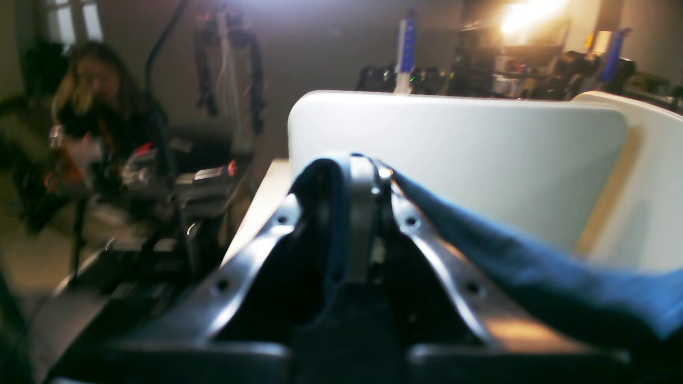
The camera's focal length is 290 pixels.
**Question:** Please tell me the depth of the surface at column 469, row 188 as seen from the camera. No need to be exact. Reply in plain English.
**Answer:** The camera is 27 inches from the surface at column 469, row 188.

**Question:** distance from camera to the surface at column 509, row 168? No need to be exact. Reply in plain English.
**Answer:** Approximately 27 inches.

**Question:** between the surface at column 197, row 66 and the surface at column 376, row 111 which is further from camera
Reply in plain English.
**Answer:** I'd go with the surface at column 197, row 66.

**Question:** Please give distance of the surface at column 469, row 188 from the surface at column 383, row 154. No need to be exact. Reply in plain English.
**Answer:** Straight line: 9 inches.

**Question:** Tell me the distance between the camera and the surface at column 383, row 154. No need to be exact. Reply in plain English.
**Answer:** It's roughly 26 inches from the lens.

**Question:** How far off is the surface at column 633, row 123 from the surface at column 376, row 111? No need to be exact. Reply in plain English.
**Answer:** It's about 25 inches.

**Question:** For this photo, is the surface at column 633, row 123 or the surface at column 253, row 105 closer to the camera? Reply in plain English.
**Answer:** The surface at column 633, row 123 is nearer.

